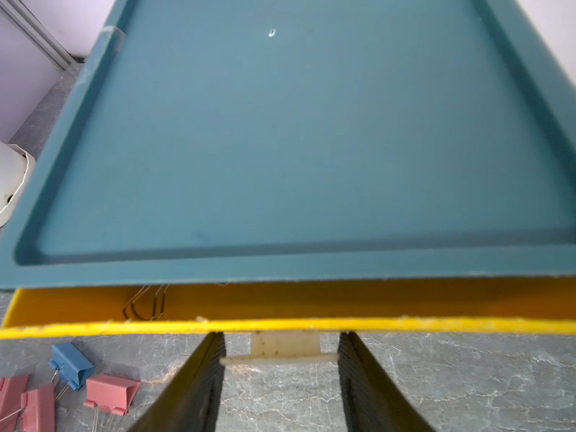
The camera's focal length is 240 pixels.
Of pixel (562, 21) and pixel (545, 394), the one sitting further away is pixel (562, 21).
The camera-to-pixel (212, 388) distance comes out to 87 mm.
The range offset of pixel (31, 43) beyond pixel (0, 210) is 93 mm.
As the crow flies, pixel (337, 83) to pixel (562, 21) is 384 mm.
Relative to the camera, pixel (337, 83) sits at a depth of 88 mm.
